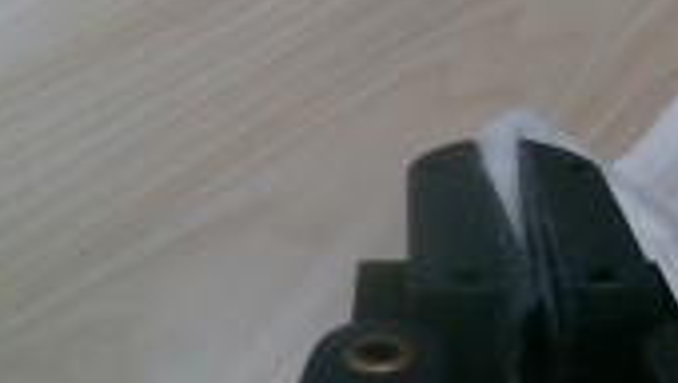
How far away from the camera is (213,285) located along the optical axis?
8.07 inches

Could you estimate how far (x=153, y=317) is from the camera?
0.650 feet

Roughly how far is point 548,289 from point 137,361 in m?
0.130

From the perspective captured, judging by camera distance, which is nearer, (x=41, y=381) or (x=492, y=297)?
(x=492, y=297)

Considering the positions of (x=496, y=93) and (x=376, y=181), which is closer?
(x=376, y=181)

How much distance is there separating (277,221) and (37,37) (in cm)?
8.5

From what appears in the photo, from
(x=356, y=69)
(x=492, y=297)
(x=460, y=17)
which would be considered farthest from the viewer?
(x=460, y=17)

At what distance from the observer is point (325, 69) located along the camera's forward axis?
0.250 metres

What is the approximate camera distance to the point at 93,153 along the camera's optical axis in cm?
22.1

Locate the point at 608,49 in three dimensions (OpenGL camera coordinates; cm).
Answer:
(8.9, 4.7, -27.7)

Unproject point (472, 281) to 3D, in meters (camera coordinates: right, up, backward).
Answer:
(0.013, -0.008, -0.080)

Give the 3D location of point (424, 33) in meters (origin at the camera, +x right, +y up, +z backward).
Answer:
(0.027, 0.049, -0.266)

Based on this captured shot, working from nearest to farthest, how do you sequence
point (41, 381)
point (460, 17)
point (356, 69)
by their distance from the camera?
1. point (41, 381)
2. point (356, 69)
3. point (460, 17)

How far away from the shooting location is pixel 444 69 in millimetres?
259

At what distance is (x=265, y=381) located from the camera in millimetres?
193

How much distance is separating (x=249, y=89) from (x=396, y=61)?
46 mm

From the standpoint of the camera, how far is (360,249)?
21.7 cm

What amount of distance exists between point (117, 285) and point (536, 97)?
134 millimetres

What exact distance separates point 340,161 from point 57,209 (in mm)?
71

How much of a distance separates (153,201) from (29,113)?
0.134 feet

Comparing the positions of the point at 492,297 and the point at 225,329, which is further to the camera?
the point at 225,329

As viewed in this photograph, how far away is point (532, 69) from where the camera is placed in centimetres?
26.5

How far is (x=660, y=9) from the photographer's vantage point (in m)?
0.294
